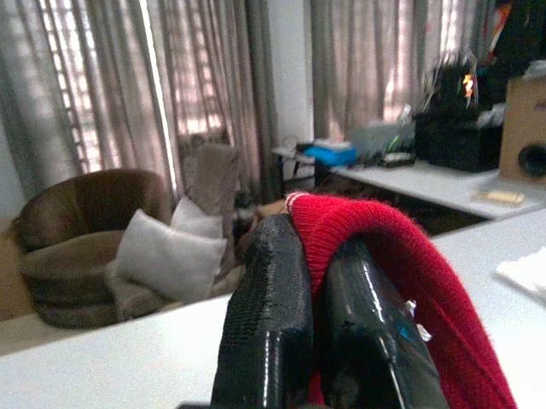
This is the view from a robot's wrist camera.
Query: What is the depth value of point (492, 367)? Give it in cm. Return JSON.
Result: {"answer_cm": 7.7}
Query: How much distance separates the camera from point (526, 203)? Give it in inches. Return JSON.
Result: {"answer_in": 37.8}
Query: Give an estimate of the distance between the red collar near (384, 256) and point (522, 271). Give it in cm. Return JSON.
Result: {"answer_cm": 68.4}
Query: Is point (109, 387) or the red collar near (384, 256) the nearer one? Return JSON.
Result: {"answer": "red collar near (384, 256)"}
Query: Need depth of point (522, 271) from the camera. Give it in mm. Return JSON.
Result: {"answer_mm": 616}
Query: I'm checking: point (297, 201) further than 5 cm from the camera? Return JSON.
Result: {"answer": true}
